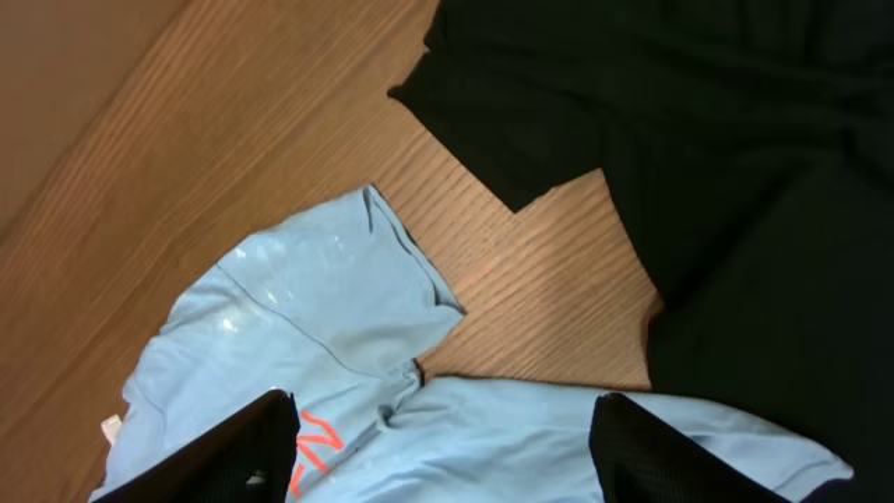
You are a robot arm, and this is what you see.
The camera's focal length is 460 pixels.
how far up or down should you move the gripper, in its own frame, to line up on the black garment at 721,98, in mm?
The gripper should go 36 mm up.
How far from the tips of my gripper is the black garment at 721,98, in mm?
338 mm in a straight line.
